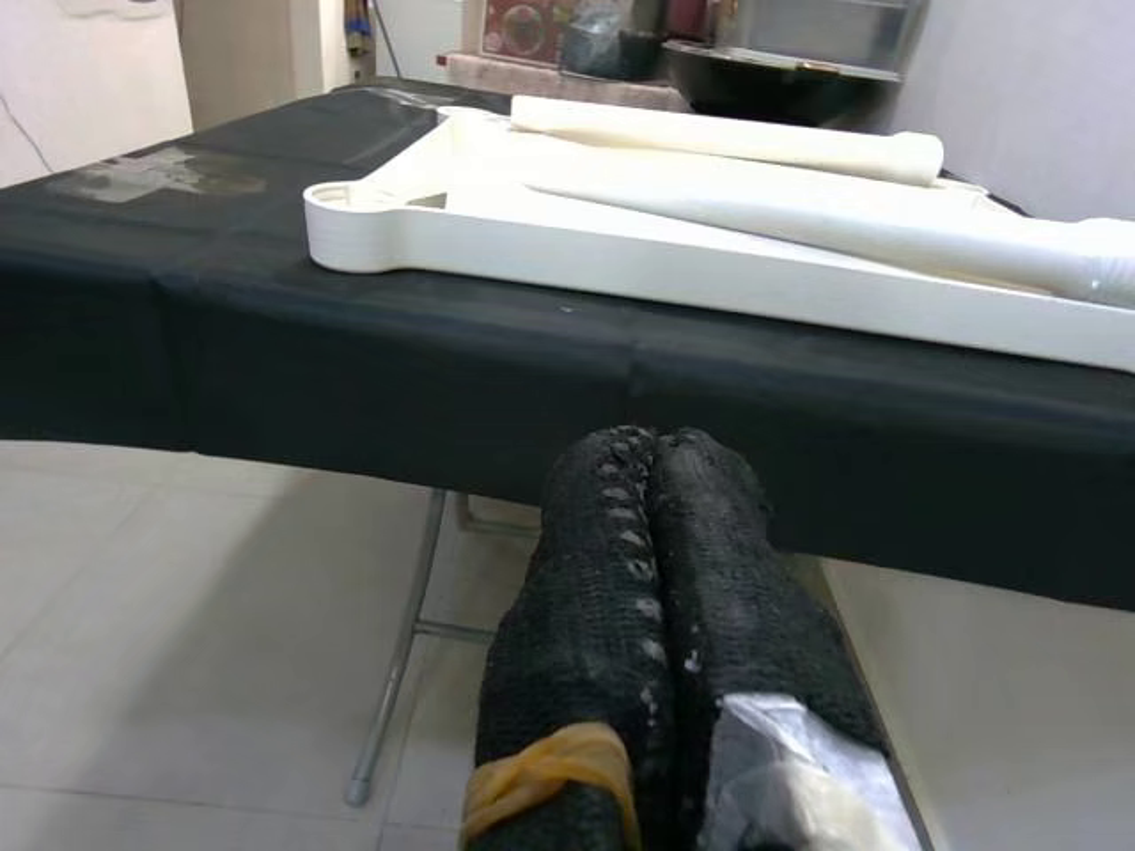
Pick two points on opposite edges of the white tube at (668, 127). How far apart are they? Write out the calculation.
Real size ≈ 38.2 cm
Opposite edges: (513, 108), (943, 162)
Size in the image = √((943 - 513)² + (162 - 108)²) = 433 px
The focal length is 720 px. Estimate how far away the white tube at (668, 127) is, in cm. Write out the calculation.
Distance from the camera = focal length × real size / size in the image = 720 × 38.2 / 433 = 63.5 cm
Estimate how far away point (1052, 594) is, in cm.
32.4
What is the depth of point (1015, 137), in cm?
82.9
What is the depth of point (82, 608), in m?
0.99
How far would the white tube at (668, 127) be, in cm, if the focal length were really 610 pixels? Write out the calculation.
Distance from the camera = focal length × real size / size in the image = 610 × 38.2 / 433 = 53.8 cm
